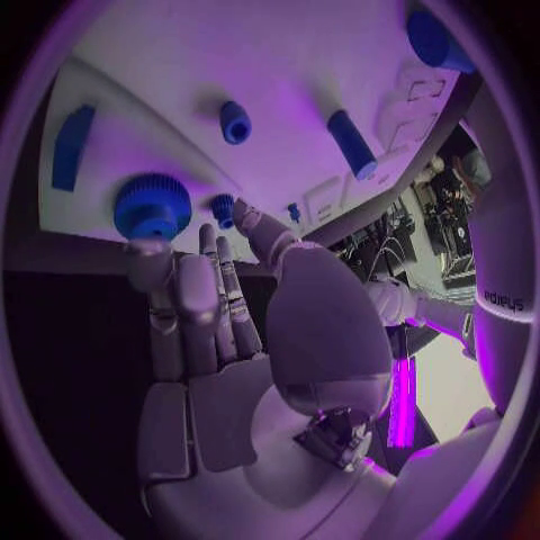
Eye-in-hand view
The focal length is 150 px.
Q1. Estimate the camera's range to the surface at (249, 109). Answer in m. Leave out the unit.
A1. 0.062

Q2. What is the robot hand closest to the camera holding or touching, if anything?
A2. It seems to be touching or reaching for a small blue gear

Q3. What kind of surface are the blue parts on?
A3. The blue parts are on a pale, smooth board or tabletop, lit with a purple tint.

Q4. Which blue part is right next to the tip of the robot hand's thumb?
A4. The small blue gear

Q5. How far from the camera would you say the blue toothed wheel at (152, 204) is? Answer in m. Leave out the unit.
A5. 0.081

